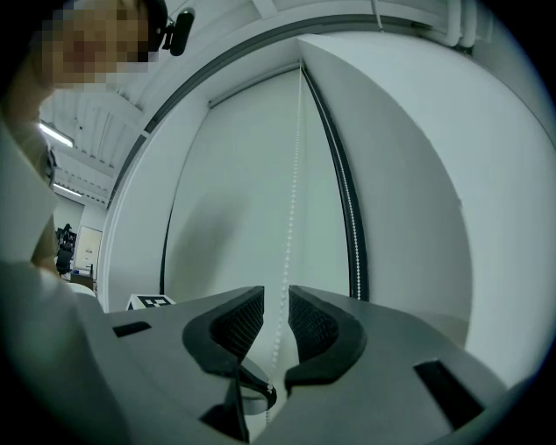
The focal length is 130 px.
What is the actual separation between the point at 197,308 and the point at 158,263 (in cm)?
87.0

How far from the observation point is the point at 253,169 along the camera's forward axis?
1.423 ft

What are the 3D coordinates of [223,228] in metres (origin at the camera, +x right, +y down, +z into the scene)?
(-0.180, 0.019, 0.416)

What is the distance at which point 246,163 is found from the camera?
17.92 inches

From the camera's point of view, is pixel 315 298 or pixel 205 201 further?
pixel 205 201

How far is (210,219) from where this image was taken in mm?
456

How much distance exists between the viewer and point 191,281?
1.373ft

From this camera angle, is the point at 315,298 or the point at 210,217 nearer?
the point at 315,298

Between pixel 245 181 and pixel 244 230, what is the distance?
17.1cm

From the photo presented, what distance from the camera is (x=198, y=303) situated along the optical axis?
0.07m

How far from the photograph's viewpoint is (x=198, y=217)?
0.49 m

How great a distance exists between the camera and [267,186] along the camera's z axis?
0.40m

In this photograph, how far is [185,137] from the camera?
0.81 m

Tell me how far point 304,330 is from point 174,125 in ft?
4.21

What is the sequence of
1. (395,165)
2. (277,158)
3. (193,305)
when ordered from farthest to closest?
1. (277,158)
2. (395,165)
3. (193,305)

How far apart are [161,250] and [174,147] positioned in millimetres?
711

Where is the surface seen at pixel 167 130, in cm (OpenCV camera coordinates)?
(-77.9, -64.4, 64.7)
